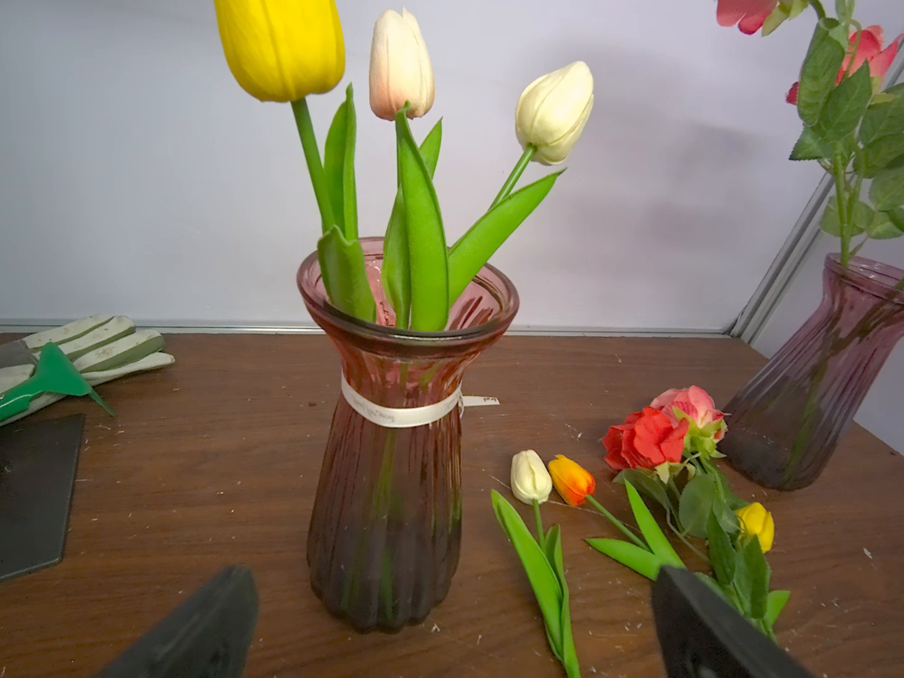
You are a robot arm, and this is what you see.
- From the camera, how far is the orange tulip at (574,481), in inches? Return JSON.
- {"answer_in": 14.7}
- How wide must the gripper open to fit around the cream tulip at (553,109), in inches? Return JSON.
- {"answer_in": 1.3}
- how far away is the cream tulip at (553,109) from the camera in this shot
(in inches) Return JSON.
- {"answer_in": 7.7}
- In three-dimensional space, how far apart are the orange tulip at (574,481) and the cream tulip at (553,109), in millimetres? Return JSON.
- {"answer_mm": 291}
